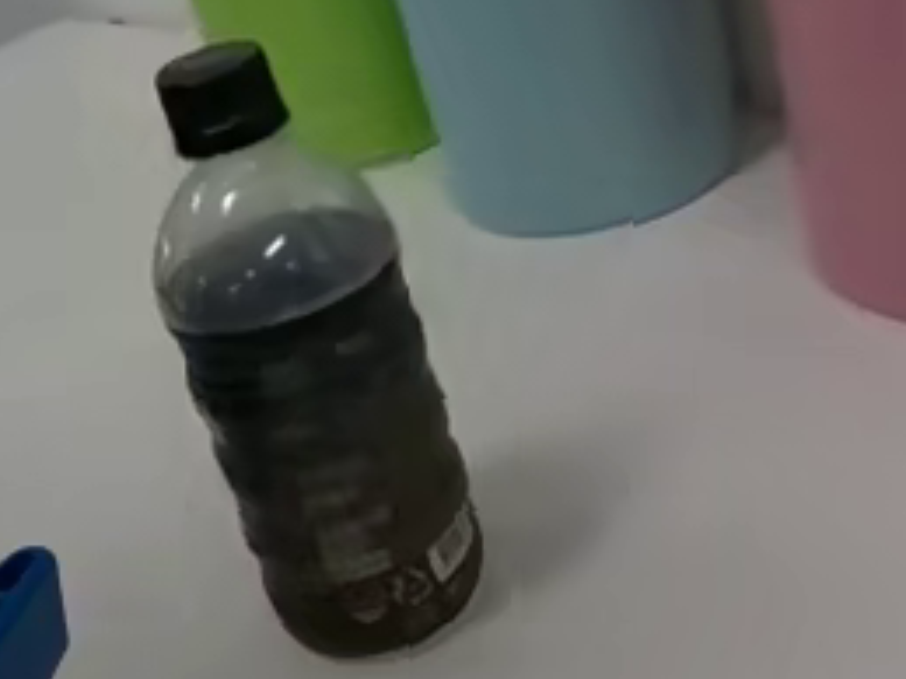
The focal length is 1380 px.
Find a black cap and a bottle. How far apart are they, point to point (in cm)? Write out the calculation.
Black cap: at (208, 99), depth ~ 35.4 cm
Bottle: at (295, 320), depth ~ 36.2 cm
Offset across the image ~ 6.1 cm
Depth offset = 36.2 - 35.4 = 0.8 cm
Straight-line distance = sqrt(offset across the image**2 + depth offset**2) = sqrt(6.1**2 + 0.8**2) = 6.2 cm
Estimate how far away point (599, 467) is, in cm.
48.0
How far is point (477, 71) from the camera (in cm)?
62.7
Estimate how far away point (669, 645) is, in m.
0.40
